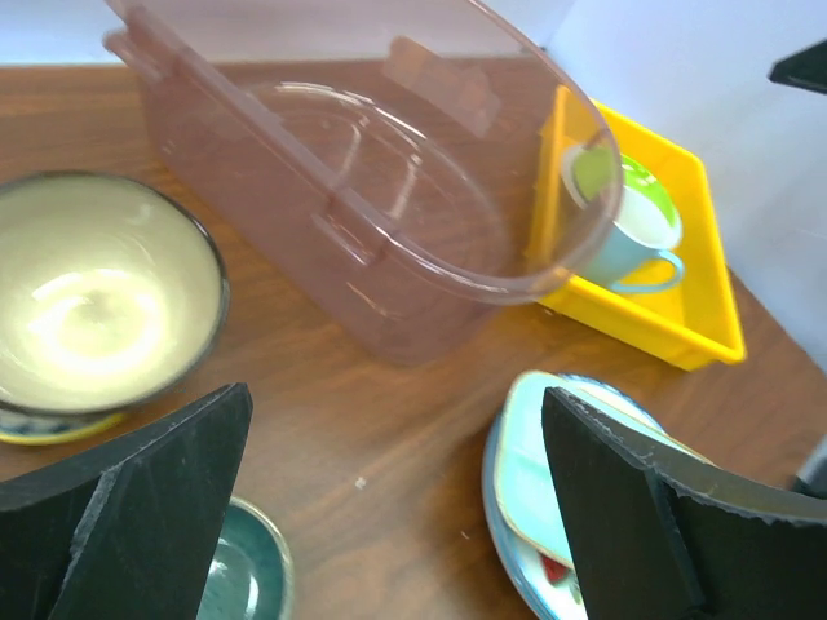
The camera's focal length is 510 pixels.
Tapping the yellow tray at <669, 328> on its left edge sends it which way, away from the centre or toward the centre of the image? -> Away from the centre.
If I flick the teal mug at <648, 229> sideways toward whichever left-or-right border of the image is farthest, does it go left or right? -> Left.
